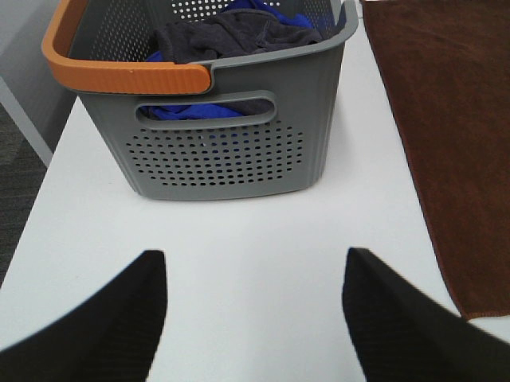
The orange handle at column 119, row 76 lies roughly 233 mm from the fingertips.
